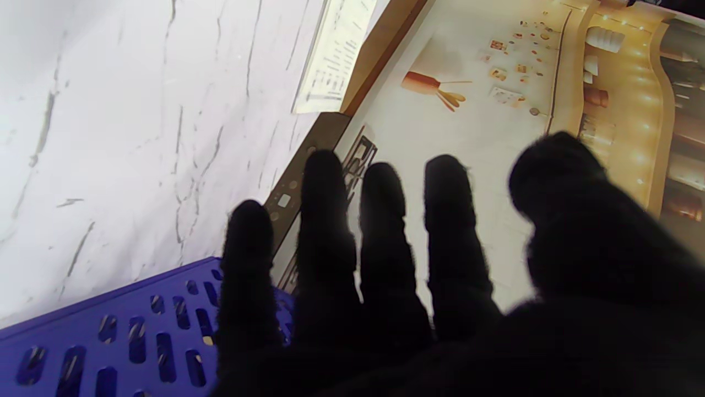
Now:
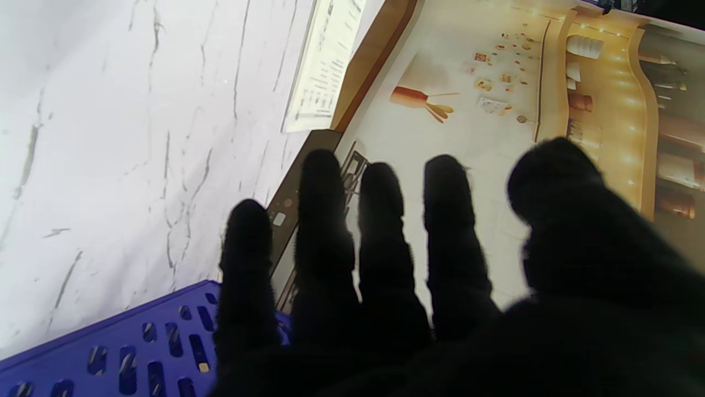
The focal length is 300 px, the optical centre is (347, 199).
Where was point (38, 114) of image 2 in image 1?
[55, 82]
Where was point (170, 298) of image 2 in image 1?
[177, 272]
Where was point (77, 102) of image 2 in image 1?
[93, 71]
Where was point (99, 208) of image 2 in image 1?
[112, 180]
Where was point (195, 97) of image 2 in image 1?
[209, 72]
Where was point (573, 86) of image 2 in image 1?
[589, 80]
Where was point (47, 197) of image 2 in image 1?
[62, 166]
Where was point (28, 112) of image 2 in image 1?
[45, 78]
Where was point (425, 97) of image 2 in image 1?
[437, 84]
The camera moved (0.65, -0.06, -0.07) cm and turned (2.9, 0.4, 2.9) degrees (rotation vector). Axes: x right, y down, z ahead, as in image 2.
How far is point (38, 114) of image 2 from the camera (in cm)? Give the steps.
Same point in image 1: (55, 82)
Lens distortion: small
With the camera's turn undone = (55, 82) rotated by (-2.9, -0.4, -2.9) degrees = (51, 113)
Disparity in x = 51 - 38 = 13 px
Pixels from centre = 51 - 347 = -296 px
Depth = (focal length * move right - pixels from centre * move ahead) / disparity = (300 * 0.65 - (-296) * (-0.07)) / 13 = (195 - 20.72) / 13 = 174.28 / 13 = 13.4 cm
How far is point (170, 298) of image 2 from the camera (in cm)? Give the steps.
Same point in image 1: (177, 272)
Lens distortion: small
With the camera's turn undone = (177, 272) rotated by (-2.9, -0.4, -2.9) degrees = (176, 297)
Disparity in x = 176 - 170 = 6 px, too small to triangulate
Depth by eye ≈ 28.8 cm
